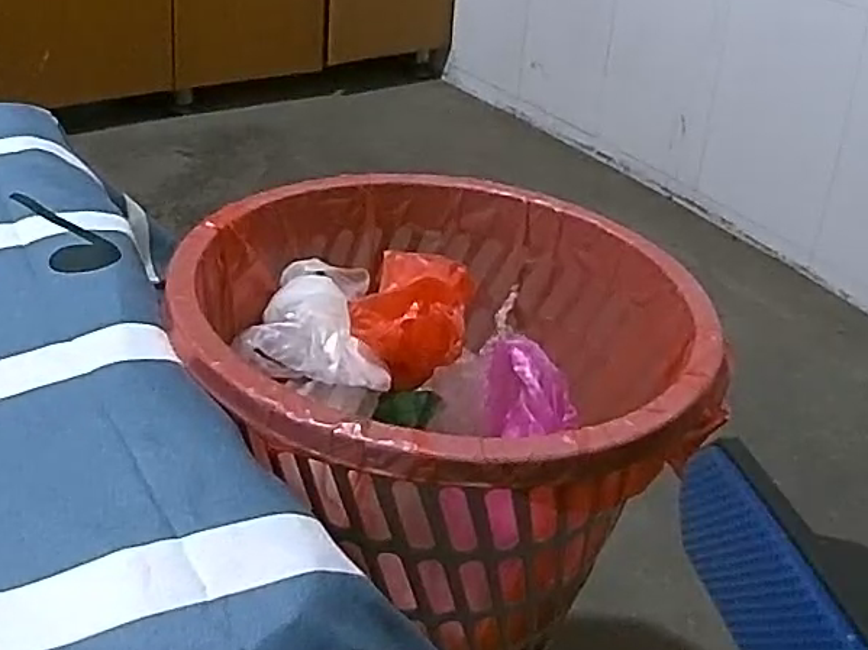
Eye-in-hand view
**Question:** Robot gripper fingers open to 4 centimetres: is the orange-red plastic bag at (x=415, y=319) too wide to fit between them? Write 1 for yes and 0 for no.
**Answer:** 1

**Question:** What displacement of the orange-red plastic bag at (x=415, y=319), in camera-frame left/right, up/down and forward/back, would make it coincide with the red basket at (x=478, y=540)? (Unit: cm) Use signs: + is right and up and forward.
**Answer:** 2, -8, -11

